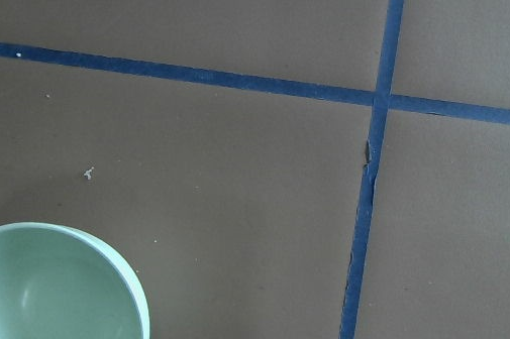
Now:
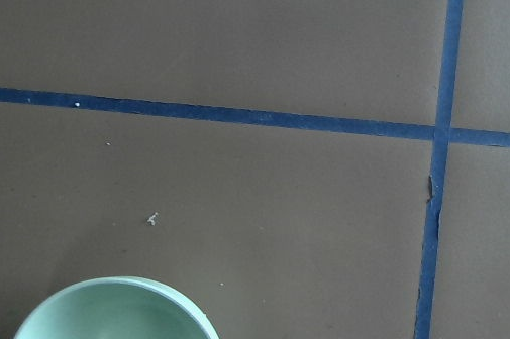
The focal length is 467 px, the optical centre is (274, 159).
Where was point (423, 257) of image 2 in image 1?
[357, 223]
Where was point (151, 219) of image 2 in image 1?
[88, 173]
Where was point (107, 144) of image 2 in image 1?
[47, 96]
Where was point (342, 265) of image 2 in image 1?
[277, 227]
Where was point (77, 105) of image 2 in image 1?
[18, 55]
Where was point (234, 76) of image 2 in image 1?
[177, 32]
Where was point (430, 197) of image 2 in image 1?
[367, 162]
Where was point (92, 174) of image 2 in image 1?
[30, 125]
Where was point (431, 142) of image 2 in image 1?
[371, 108]
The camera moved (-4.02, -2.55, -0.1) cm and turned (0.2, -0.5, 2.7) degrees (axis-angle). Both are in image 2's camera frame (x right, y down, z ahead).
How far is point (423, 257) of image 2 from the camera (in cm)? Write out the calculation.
In image 1: (357, 223)
Lens distortion: small
With the camera's turn undone = (357, 223) rotated by (-0.2, 0.5, -2.7) degrees = (364, 221)
Disparity in x = 364 − 423 = -59 px
Pixels from centre = 364 − 274 = 90 px
Depth = (focal length × move right − pixels from centre × move ahead) / disparity = (467 × (-4.02) − 90 × (-0.1)) / (-59) = (-1877.34 − (-9)) / (-59) = -1868.34 / (-59) = 31.7 cm
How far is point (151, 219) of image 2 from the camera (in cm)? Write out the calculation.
In image 1: (88, 173)
Lens distortion: small
With the camera's turn undone = (88, 173) rotated by (-0.2, 0.5, -2.7) degrees = (94, 183)
Disparity in x = 94 − 151 = -57 px
Pixels from centre = 94 − 274 = -180 px
Depth = (focal length × move right − pixels from centre × move ahead) / disparity = (467 × (-4.02) − (-180) × (-0.1)) / (-57) = (-1877.34 − 18) / (-57) = -1895.34 / (-57) = 33.3 cm
